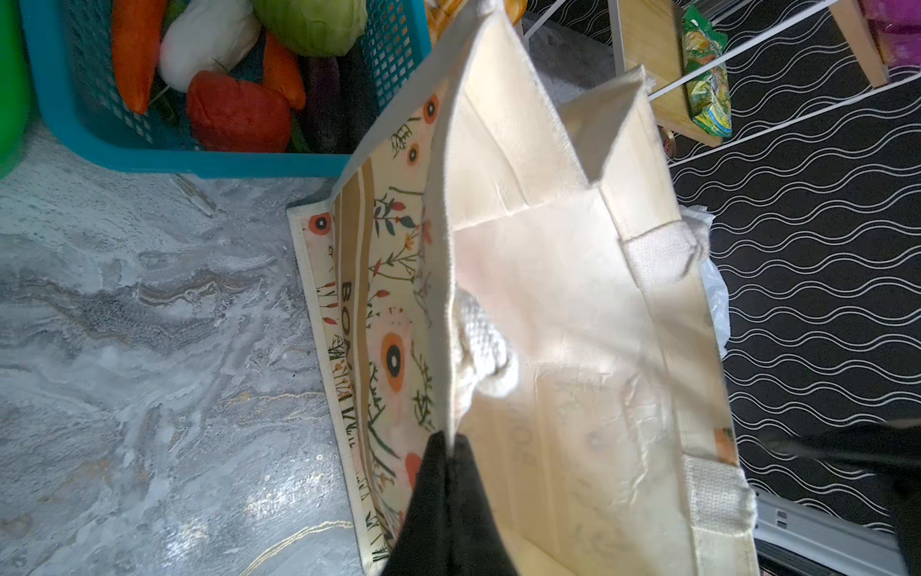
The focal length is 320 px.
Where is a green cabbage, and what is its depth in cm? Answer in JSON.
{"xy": [318, 27], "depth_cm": 27.0}
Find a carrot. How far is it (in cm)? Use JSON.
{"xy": [139, 53], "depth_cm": 23.3}
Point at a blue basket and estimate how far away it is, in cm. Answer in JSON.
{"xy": [94, 135], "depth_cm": 18.4}
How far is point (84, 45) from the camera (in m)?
0.199
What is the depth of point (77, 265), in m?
0.247
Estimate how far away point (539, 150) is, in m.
0.132
